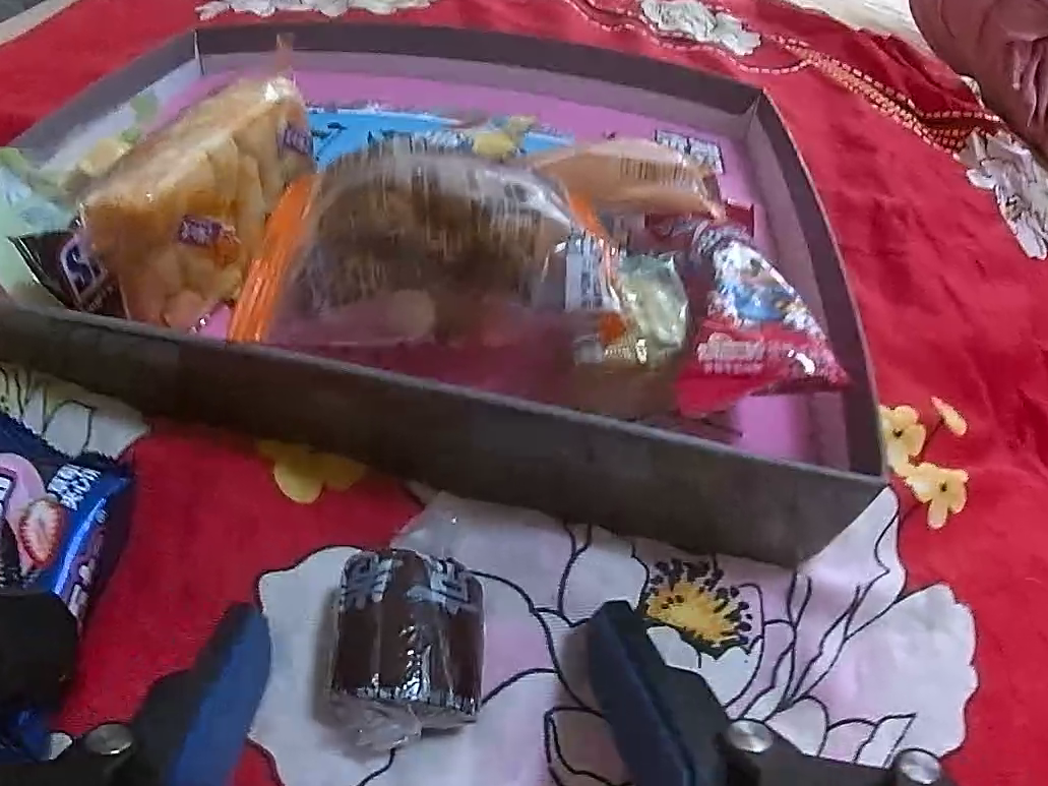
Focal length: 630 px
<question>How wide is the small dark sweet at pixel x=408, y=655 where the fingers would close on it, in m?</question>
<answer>0.03 m.</answer>
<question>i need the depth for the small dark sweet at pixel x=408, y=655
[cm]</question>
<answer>10 cm.</answer>
